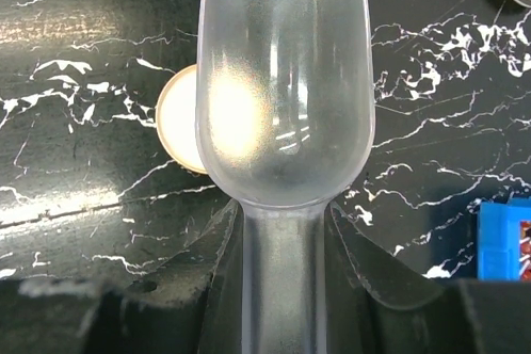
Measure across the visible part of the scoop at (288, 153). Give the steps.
Physical size ≈ 5.6 cm
Opposite edges: (200, 153), (368, 153)
Size in the image = 368 - 200 = 168 px
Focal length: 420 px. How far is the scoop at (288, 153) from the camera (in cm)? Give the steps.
Distance = focal length × physical size / size in the image = 420 × 5.6 / 168 = 14.0 cm
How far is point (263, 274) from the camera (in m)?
0.126
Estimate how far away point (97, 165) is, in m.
0.302
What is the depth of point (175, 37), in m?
0.320
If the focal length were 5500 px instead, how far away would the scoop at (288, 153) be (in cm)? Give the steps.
Distance = focal length × physical size / size in the image = 5500 × 5.6 / 168 = 183.3 cm
